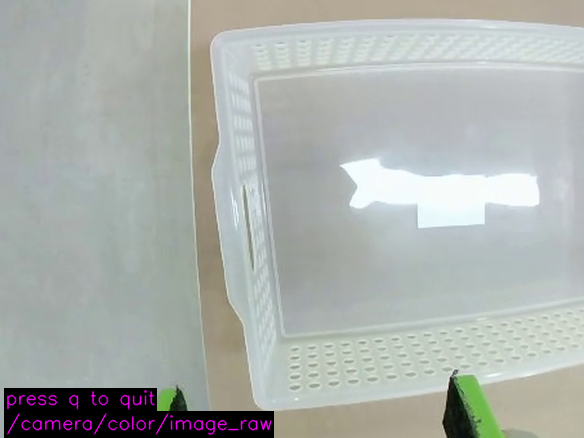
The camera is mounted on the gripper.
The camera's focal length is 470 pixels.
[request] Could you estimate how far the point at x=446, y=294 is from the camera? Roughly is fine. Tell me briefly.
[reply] Its depth is about 13 in.
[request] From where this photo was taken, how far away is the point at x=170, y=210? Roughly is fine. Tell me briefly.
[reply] 46 in.
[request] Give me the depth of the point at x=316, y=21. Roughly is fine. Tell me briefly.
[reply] It's roughly 12 in from the lens.
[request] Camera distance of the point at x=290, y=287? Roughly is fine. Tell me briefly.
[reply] 13 in from the camera.
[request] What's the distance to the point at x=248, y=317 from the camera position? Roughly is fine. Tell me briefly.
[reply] Depth: 10 in.
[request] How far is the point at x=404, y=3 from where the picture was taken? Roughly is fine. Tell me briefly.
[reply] Around 12 in.
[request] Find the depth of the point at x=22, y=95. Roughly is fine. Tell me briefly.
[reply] The depth is 44 in.
